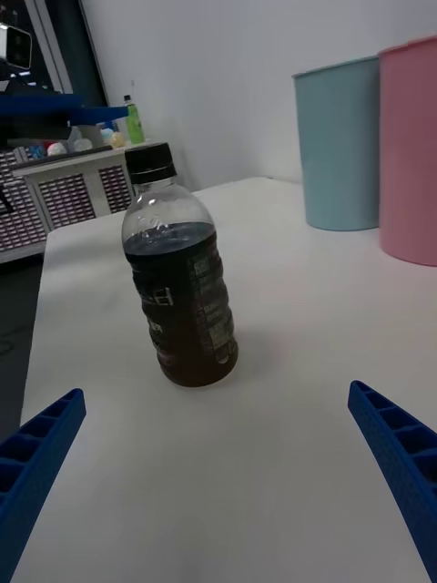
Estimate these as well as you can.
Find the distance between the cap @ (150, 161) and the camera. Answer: About 8.9 inches from the camera.
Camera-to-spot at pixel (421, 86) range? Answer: It's 12.9 inches away.
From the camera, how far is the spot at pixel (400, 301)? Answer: Close to 13.7 inches.
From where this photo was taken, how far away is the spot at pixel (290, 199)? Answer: It's 29.7 inches away.
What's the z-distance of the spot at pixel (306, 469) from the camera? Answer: About 8.3 inches from the camera.
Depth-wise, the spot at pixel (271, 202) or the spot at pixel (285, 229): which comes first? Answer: the spot at pixel (285, 229)
